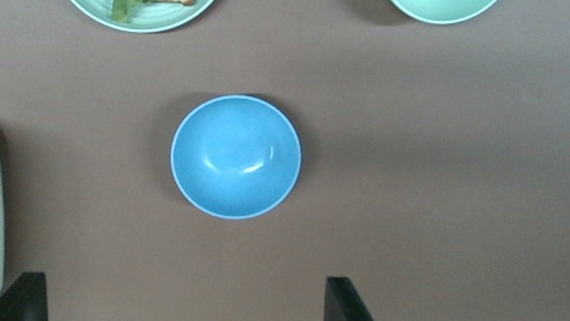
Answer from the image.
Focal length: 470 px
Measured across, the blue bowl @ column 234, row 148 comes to 13.6 cm.
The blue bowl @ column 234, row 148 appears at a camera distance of 54.1 cm.
